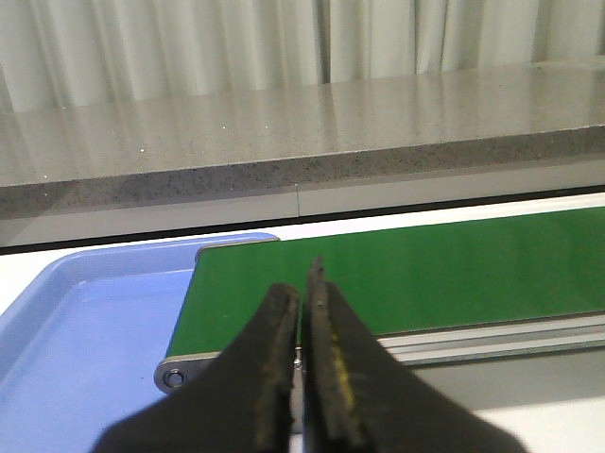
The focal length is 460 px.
Q: What's the as-the-crow-flies distance from the surface at (x=479, y=141) to the blue tray at (x=86, y=321)? Use cm. Write numbers in words.
A: Fifty centimetres.
Q: How far is the blue tray at (x=86, y=321) from me, looking through this camera? Use cm. Write numbers in words.
A: Forty-six centimetres.
Q: Camera-to-surface at (x=501, y=194) range? Use cm. Write numbers in words.
A: Sixty-four centimetres.
Q: Along the viewing direction, how far away is the surface at (x=272, y=355)? Use cm. Write numbers in words.
A: Eight centimetres.
Q: How far away does the surface at (x=25, y=388) sit from the point where this was shot? Use cm. Write numbers in words.
A: Thirty-eight centimetres.
Q: How far does the surface at (x=302, y=273) lie from the point of view of this shot? Use cm. Write numbers in words.
A: Thirty-nine centimetres.
Q: What distance is the surface at (x=479, y=141) from the camera at? Use cm. Write numbers in words.
A: Sixty centimetres.
Q: Estimate how far from the lens the surface at (x=442, y=241) is. Use cm. Write numbers in words.
A: Forty-one centimetres.
